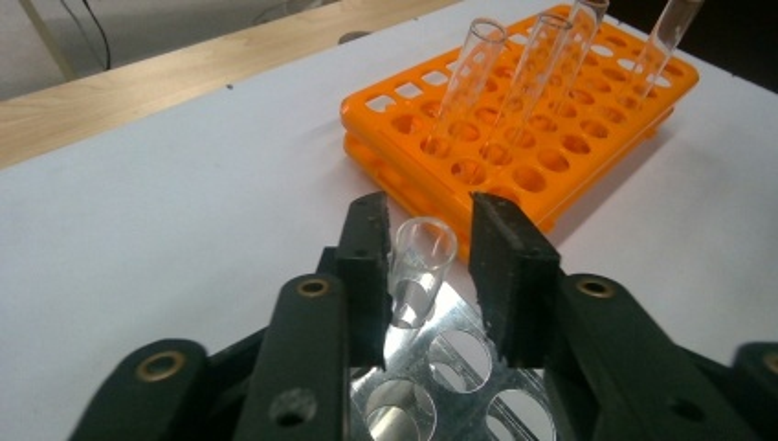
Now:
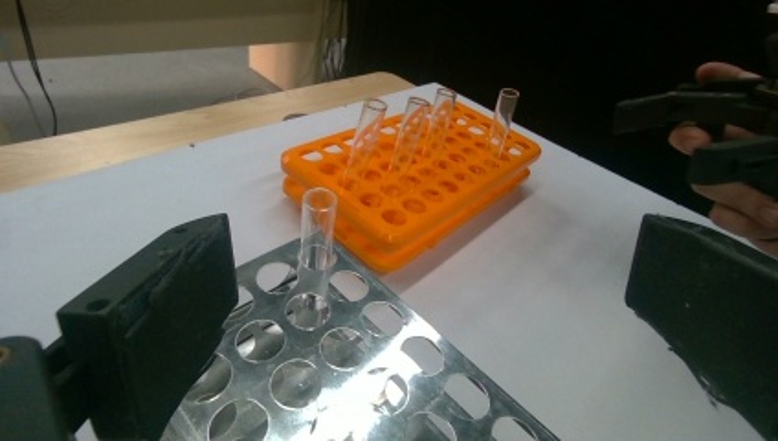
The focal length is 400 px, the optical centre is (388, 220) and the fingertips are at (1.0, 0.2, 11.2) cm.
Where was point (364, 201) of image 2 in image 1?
[456, 173]
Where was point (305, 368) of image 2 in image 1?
out of view
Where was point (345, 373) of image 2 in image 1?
out of view
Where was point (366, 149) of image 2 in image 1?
[459, 93]
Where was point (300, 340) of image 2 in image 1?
out of view
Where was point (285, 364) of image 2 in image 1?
out of view
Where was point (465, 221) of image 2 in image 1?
[588, 187]
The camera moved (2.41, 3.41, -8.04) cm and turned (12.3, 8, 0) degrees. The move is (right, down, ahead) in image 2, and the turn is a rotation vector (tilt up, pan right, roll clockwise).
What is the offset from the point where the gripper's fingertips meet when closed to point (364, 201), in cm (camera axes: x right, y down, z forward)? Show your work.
Match in image 1: (456, 173)
Lens distortion: small
With the camera's turn undone = (456, 173) rotated by (-12.3, -8, 0) degrees = (399, 259)
Parallax in y = 259 − 201 = 58 px
Pixels from centre = 259 − 220 = 39 px
Depth = (focal length × move down − pixels from centre × move ahead) / parallax = (400 × 3.41 − 39 × (-8.04)) / 58 = (1364 − (-313.56)) / 58 = 1677.56 / 58 = 28.9 cm
Right of the camera = (x − centre x) × depth / focal length = (364 − 388) × 28.9 / 400 = -1.7 cm
Down from the camera = (y − centre y) × depth / focal length = (201 − 220) × 28.9 / 400 = -1.4 cm
From the fingertips = (right, down, depth) − fingertips = (-1.7, -1.4, 28.9) − (1.0, 0.2, 11.2) = (-2.7, -1.6, 17.7) cm
Would closing now pinch that exact spot? no
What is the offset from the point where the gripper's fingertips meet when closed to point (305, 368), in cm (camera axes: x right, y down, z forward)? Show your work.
Match in image 1: out of view, so can't triangulate
Depth ≈ 15.2 cm
Right of the camera = (x − centre x) × depth / focal length = (305 − 388) × 15.2 / 400 = -3.2 cm
Down from the camera = (y − centre y) × depth / focal length = (368 − 220) × 15.2 / 400 = 5.6 cm
From the fingertips = (right, down, depth) − fingertips = (-3.2, 5.6, 15.2) − (1.0, 0.2, 11.2) = (-4.2, 5.4, 4.0) cm
Would closing now pinch that exact spot? no
